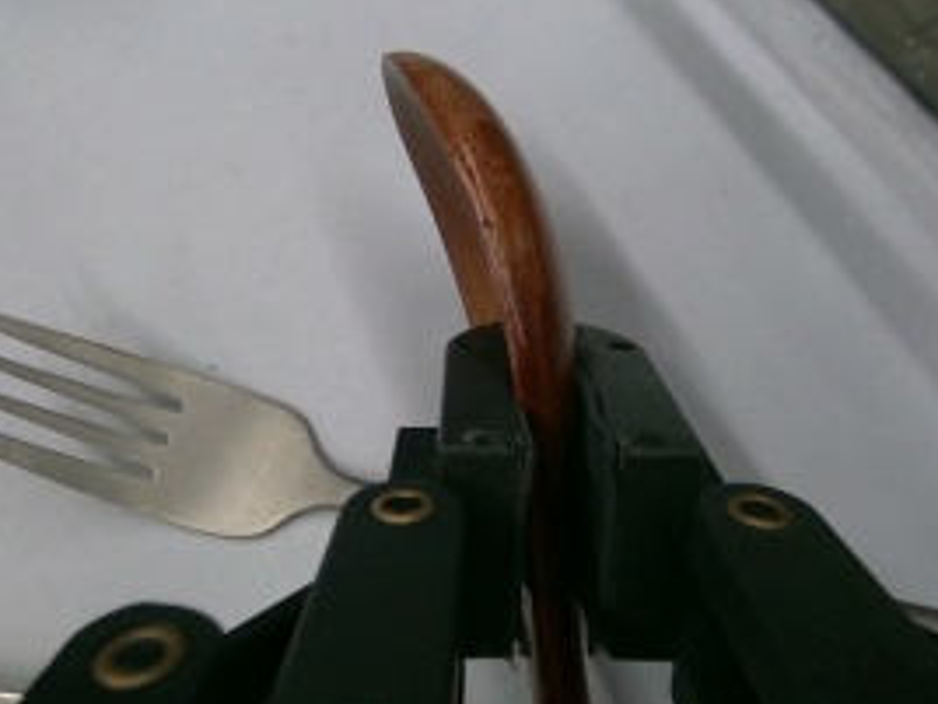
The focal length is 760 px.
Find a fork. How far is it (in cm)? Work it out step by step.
Position in the image: (222, 467)
Edge pixels: (98, 495), (144, 358)
Size in the image = sqrt((144 - 98)**2 + (495 - 358)**2) = 145 px
Real size ~ 2.3 cm
Depth = focal length * real size / size in the image = 760 * 2.3 / 145 = 12.1 cm
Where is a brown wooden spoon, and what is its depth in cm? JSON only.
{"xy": [460, 145], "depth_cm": 8.8}
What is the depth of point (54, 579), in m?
0.12
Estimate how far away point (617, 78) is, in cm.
14.2
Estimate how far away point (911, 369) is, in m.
0.11
